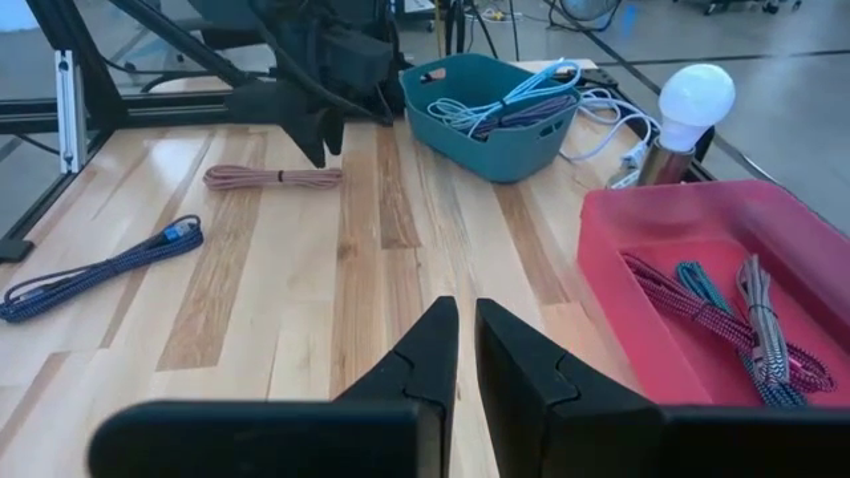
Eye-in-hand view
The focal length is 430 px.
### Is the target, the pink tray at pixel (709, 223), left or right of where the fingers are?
right

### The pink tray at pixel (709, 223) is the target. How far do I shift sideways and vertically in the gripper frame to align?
0.270 metres to the right and 0.077 metres down

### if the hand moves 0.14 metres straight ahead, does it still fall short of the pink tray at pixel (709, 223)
Yes

